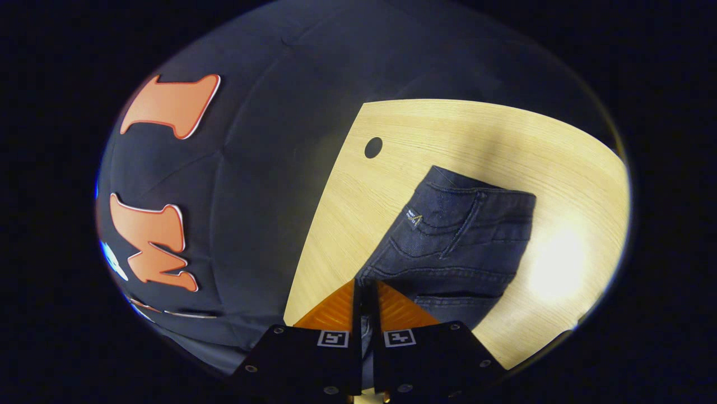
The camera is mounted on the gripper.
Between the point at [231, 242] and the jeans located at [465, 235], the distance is 50.9 centimetres.
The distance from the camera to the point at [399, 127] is 33.3 centimetres.
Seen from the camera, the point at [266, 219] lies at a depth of 43.1 centimetres.
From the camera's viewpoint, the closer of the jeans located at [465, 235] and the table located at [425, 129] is the jeans.
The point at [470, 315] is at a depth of 12.3 centimetres.
